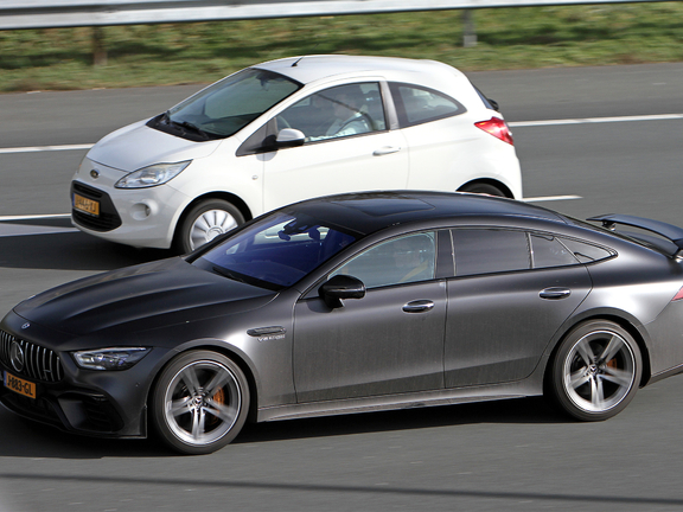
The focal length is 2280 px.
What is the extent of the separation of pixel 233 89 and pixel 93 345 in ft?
33.1

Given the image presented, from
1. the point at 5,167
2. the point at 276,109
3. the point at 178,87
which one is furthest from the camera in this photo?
the point at 178,87

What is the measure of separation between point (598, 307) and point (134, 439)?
3151 millimetres

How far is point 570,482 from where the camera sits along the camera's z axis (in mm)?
11868

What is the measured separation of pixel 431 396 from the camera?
13.3m

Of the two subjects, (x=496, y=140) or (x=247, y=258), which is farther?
(x=496, y=140)

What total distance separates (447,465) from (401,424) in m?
1.34

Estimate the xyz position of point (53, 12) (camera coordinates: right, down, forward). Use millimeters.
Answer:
(-4340, -3678, 34341)

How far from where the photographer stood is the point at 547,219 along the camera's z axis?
14290 mm

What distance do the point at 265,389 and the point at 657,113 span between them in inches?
853

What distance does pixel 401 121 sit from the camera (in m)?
21.3

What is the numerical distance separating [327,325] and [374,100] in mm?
8768

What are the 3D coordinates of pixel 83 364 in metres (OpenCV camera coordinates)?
(-1.36, 0.57, 12.02)

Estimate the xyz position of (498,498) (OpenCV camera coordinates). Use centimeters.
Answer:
(79, 122, 1143)

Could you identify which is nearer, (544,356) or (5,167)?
(544,356)

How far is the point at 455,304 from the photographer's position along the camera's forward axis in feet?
43.3

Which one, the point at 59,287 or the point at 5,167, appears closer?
the point at 59,287

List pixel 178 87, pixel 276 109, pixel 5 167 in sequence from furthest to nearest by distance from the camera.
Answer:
1. pixel 178 87
2. pixel 5 167
3. pixel 276 109

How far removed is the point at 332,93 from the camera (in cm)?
2103

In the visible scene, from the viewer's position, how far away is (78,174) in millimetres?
21046

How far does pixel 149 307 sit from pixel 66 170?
14.7m

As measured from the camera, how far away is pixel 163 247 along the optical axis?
1989 centimetres

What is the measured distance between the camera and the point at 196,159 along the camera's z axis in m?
19.9
